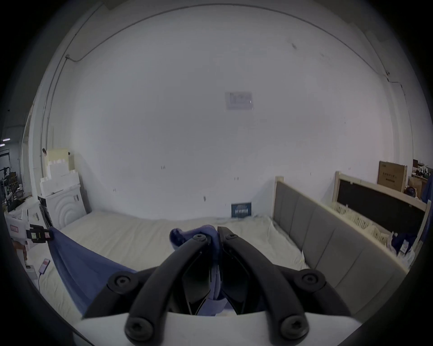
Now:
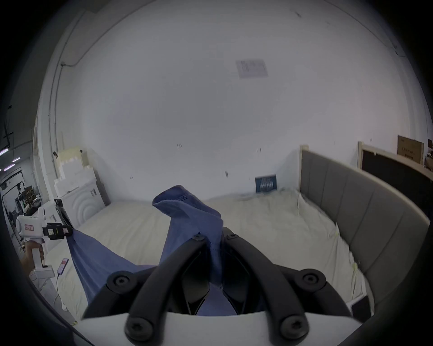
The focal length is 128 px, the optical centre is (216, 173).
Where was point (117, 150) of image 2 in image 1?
[103, 161]
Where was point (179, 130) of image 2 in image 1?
[164, 152]
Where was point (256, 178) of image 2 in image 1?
[232, 204]
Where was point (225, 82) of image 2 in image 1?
[213, 112]
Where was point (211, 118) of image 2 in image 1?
[195, 145]
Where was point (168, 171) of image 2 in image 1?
[150, 189]
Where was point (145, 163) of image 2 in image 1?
[129, 179]
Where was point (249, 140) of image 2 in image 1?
[228, 168]
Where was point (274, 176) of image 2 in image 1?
[249, 203]
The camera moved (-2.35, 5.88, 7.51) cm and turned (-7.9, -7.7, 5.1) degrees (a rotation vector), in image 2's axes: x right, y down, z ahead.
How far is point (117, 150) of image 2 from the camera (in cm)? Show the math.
Match in image 1: (103, 161)
Lens distortion: too large to triangulate
Estimated depth ≈ 109.0 cm
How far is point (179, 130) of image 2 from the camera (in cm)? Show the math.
Match in image 1: (164, 152)
Lens distortion: small
Without the rotation = (164, 152) rotated by (7.9, 7.7, -5.1) degrees = (180, 139)
Parallax in y = 139 - 130 = 9 px, too small to triangulate
Estimated depth ≈ 96.3 cm
